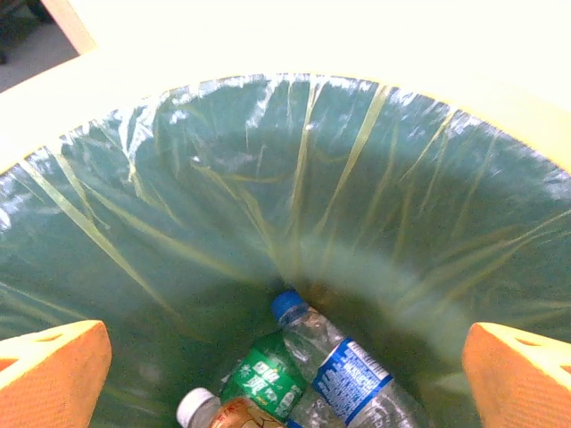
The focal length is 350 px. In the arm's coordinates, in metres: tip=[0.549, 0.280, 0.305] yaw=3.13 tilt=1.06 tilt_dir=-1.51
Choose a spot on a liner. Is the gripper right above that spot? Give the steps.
Liner: pixel (357, 178)
Where the gripper would land: (323, 409)
Gap right in the picture ≈ 0.029 m
Gap up in the picture ≈ 0.083 m
Picture right, in the arm's axes = (cos(yaw), sin(yaw)) = (cos(3.13), sin(3.13)) = (-1.000, 0.012)
Picture up, in the arm's axes = (-sin(yaw), cos(yaw)) = (-0.012, -1.000)
Move = gap right · picture right + gap up · picture up = 0.029 · (-1.000, 0.012) + 0.083 · (-0.012, -1.000) = (-0.030, -0.083) m
New position = tip + move = (0.549, 0.280) + (-0.030, -0.083) = (0.519, 0.197) m
Length of the move = √((-0.030)² + (-0.083)²) = 0.088 m
Lined up (within 0.02 m)? 0.088 ≥ 0.02, so no
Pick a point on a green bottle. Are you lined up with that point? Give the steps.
Green bottle: pixel (263, 379)
Where the gripper would land: (323, 409)
Gap right in the picture ≈ -0.049 m
Gap up in the picture ≈ 0.021 m
Picture right, in the arm's axes = (cos(yaw), sin(yaw)) = (cos(3.13), sin(3.13)) = (-1.000, 0.012)
Picture up, in the arm's axes = (-sin(yaw), cos(yaw)) = (-0.012, -1.000)
Move = gap right · picture right + gap up · picture up = -0.049 · (-1.000, 0.012) + 0.021 · (-0.012, -1.000) = (0.049, -0.022) m
New position = tip + move = (0.549, 0.280) + (0.049, -0.022) = (0.598, 0.258) m
Length of the move = √(0.049² + (-0.022)²) = 0.054 m
Lined up (within 0.02 m)? 0.054 ≥ 0.02, so no
